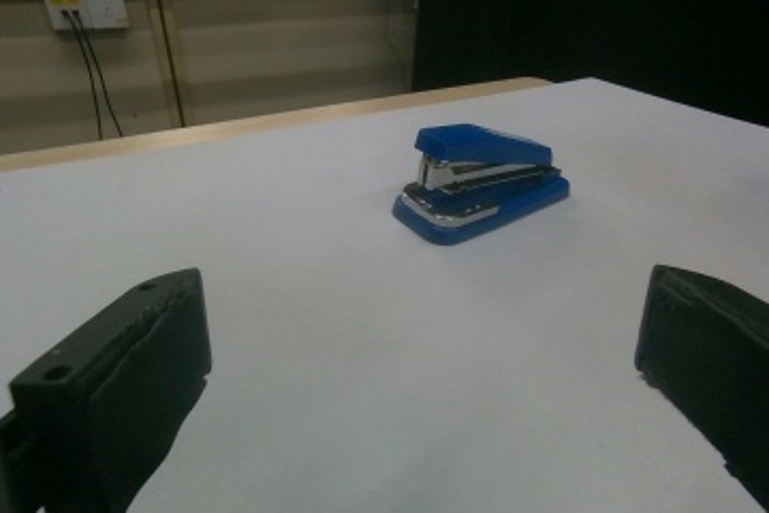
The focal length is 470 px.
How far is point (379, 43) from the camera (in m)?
1.708
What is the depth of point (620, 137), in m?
0.453
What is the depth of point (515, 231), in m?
0.303
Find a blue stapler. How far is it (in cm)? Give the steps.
Pixel: (490, 178)
Edge pixels: (471, 236), (498, 133)
Size in the image = sqrt((498 - 471)^2 + (236 - 133)^2) = 106 px
Real size ≈ 6.7 cm
Depth = focal length * real size / size in the image = 470 * 6.7 / 106 = 29.7 cm
